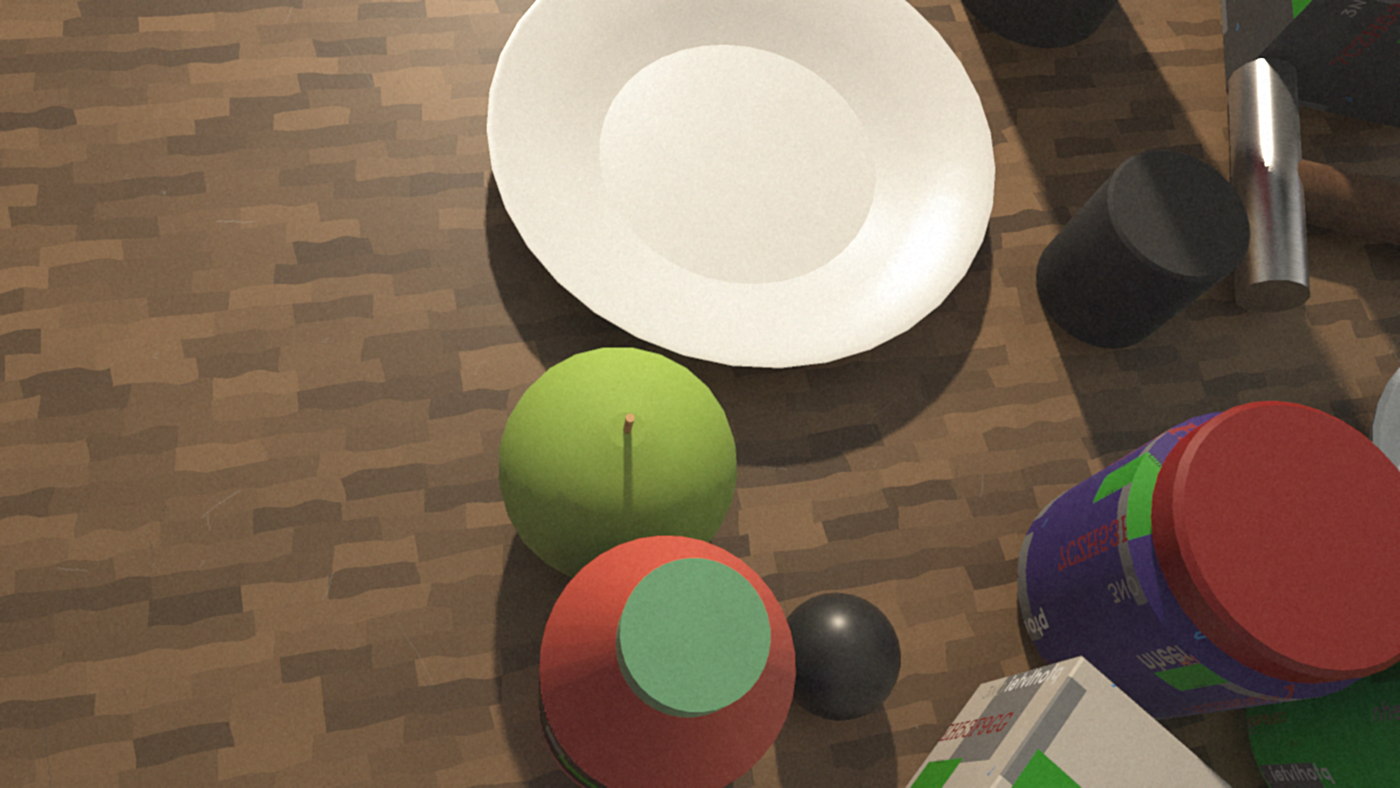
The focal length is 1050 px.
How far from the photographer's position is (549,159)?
395 millimetres

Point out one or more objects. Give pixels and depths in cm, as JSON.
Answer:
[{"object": "plate", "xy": [743, 169], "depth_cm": 41.7}, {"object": "jar", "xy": [1224, 563], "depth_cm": 27.8}]

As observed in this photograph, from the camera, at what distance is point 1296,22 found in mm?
433

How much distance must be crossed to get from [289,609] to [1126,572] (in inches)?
10.10

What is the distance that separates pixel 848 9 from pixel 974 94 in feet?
0.213

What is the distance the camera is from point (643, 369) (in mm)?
314

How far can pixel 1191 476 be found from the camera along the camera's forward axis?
28.6cm

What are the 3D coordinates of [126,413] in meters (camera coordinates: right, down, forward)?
(-0.192, 0.007, 0.351)

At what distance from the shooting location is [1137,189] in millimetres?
371

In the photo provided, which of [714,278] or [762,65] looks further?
[762,65]

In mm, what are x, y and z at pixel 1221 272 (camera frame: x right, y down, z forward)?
(181, -42, 363)

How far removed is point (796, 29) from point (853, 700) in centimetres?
27.5

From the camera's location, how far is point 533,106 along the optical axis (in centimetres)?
39.9

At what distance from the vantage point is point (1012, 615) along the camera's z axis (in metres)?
0.370

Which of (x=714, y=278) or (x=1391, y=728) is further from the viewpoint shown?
(x=714, y=278)

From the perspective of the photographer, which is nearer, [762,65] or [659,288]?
[659,288]

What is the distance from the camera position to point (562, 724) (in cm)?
23.6

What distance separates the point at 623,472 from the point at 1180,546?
0.152 m
